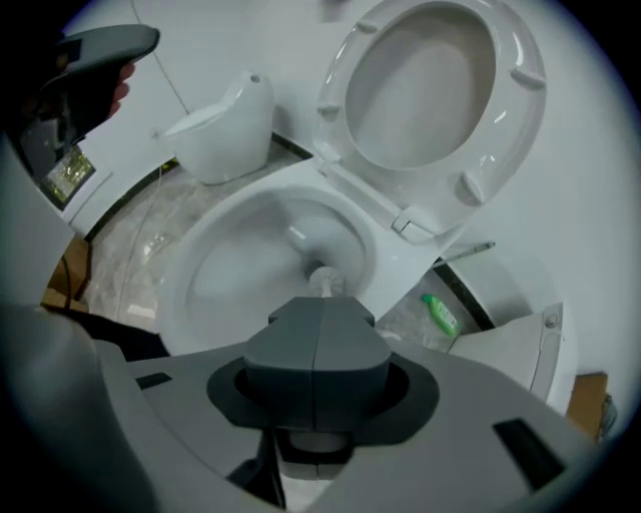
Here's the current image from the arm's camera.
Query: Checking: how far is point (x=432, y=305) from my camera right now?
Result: 562 millimeters
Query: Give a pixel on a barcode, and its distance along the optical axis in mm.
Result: I can't spot any barcode.
